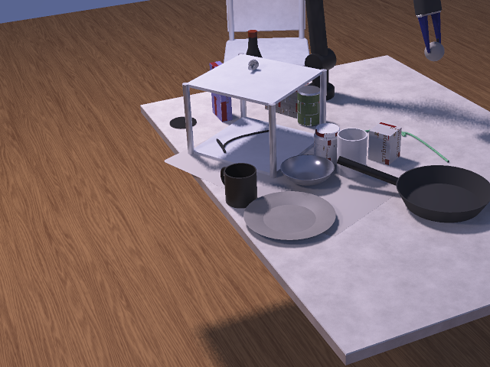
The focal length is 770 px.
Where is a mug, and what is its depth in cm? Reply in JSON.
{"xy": [240, 184], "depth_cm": 194.8}
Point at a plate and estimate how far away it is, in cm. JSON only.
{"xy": [289, 215], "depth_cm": 193.7}
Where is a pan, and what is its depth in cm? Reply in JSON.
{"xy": [436, 190], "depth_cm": 201.6}
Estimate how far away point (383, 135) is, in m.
2.124
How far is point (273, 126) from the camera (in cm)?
203.7
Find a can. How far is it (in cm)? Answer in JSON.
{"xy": [308, 105], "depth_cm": 235.4}
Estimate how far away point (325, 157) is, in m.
2.139
